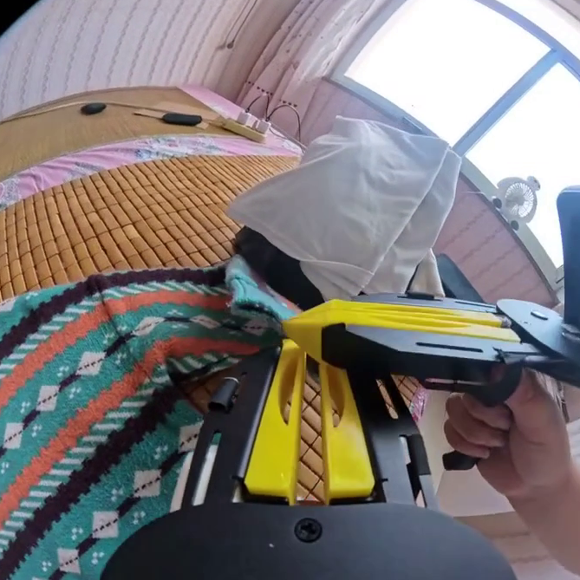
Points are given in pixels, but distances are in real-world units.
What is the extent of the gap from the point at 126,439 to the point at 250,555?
20.1 cm

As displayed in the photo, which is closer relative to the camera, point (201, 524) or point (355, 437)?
point (201, 524)

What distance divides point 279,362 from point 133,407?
17.9cm

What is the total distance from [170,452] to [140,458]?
28 millimetres

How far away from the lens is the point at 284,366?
3.95 inches

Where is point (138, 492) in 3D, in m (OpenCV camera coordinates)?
(-0.134, 0.156, 0.136)

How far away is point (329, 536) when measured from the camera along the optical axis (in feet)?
0.11

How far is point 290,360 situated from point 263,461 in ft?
0.16

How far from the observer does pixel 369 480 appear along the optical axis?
51 millimetres

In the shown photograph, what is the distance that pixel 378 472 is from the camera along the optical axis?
53 millimetres

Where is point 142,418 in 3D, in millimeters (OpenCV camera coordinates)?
(-138, 108, 182)

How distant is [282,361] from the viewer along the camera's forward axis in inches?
4.05

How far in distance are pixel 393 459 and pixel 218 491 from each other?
0.05 meters

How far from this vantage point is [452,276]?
493mm

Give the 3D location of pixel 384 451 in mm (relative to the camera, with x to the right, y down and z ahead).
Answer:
(28, 47, 59)

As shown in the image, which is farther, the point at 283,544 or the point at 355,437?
the point at 355,437

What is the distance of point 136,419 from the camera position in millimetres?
179

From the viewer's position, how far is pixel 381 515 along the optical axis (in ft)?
0.12

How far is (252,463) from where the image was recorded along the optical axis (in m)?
0.06

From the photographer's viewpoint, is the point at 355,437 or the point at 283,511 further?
the point at 355,437

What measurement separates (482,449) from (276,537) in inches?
6.10
